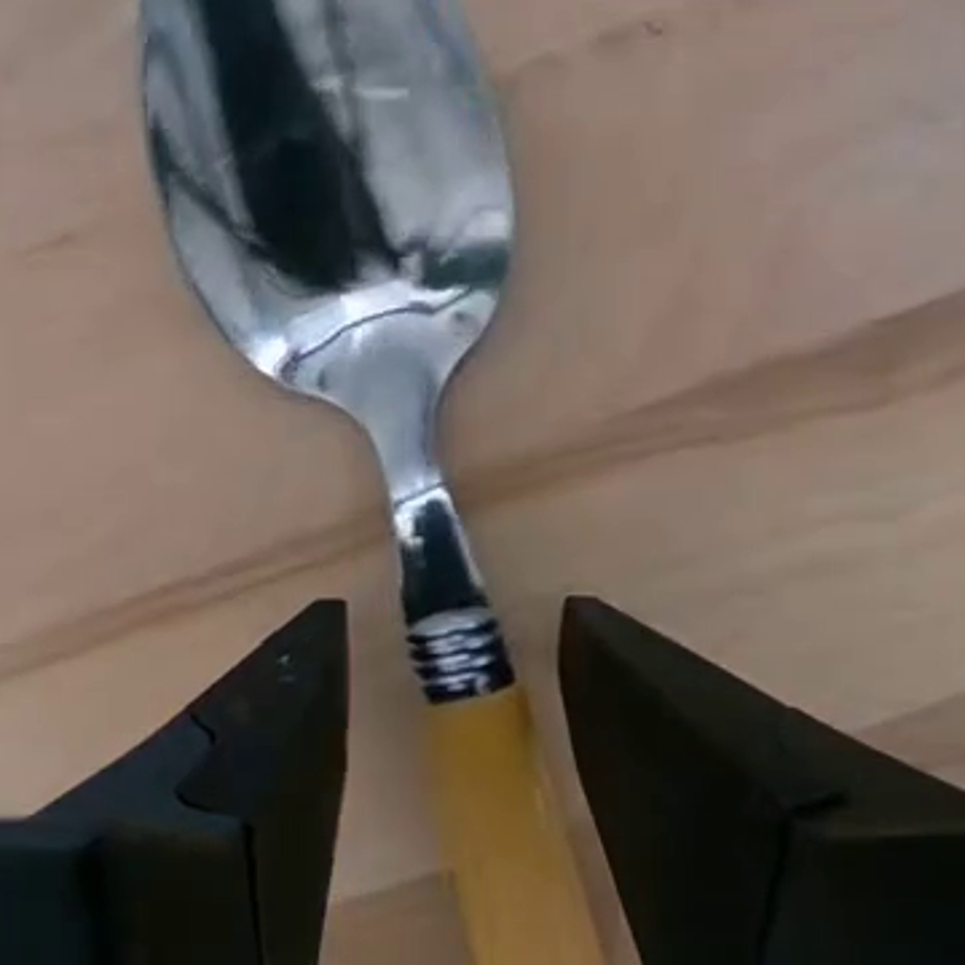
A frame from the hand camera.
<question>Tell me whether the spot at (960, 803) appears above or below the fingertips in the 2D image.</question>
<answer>The spot at (960, 803) appears below the fingertips in the 2D image.</answer>
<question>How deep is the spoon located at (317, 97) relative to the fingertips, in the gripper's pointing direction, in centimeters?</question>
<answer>The spoon located at (317, 97) is 1.7 cm ahead.</answer>
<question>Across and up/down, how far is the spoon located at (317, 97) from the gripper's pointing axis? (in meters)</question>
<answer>It's 0.016 m to the left and 0.064 m up in the gripper's frame.</answer>
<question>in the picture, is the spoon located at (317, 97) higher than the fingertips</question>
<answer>Yes.</answer>
